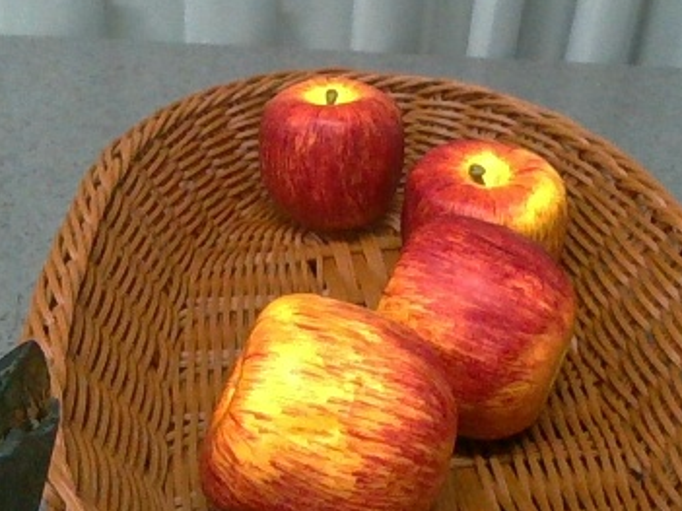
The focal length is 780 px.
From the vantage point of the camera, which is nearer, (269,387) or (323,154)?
(269,387)

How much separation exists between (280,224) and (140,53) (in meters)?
0.303

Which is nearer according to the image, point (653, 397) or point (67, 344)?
point (67, 344)

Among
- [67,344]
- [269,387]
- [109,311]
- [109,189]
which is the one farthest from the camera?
[109,189]

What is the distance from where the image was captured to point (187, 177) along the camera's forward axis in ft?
1.200

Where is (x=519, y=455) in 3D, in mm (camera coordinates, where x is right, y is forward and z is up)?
(61, 276, -68)

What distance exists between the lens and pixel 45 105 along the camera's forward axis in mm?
513

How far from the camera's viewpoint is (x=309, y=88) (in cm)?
36.2

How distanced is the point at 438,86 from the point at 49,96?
0.286 m

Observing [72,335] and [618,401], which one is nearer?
[72,335]

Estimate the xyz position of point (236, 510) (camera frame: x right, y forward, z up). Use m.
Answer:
(-0.028, 0.208, -0.067)

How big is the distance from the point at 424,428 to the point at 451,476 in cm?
6.9

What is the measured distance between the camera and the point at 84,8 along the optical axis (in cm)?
63.4

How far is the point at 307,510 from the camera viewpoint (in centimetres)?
20.2

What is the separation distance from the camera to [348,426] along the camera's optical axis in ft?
0.653

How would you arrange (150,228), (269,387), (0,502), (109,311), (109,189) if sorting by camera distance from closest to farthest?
1. (0,502)
2. (269,387)
3. (109,311)
4. (109,189)
5. (150,228)

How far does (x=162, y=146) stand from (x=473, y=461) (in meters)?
0.194

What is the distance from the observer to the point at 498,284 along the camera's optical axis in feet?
0.803

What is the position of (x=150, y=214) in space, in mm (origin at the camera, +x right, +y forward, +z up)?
(-83, 335, 18)

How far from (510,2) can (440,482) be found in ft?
1.672

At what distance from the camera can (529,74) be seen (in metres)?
0.624

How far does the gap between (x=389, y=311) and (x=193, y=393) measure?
0.086 m

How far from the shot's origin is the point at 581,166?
1.178ft
